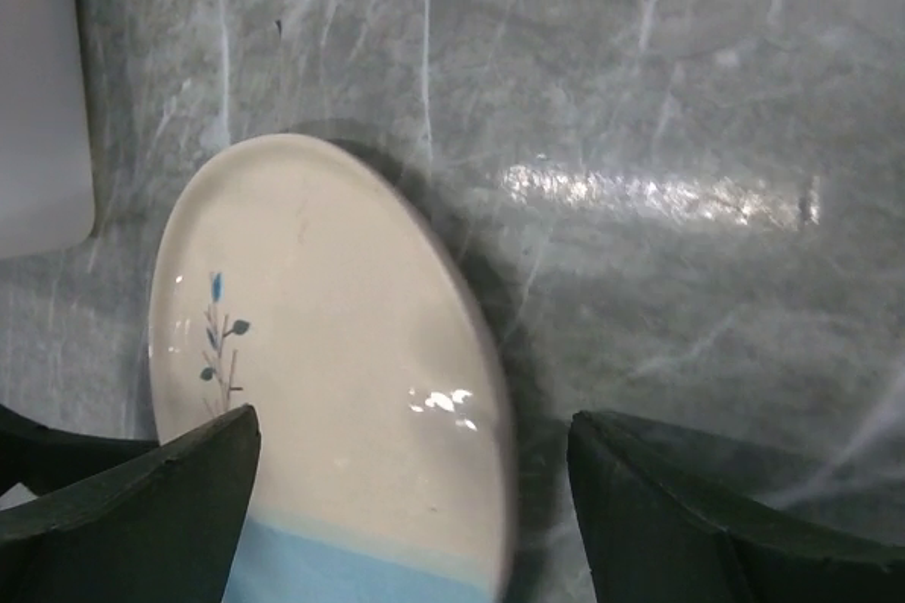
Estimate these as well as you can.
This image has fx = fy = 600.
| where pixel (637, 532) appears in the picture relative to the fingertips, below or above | below |
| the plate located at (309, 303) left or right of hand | left |
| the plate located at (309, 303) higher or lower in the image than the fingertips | higher |
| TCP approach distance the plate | 0.066 meters |
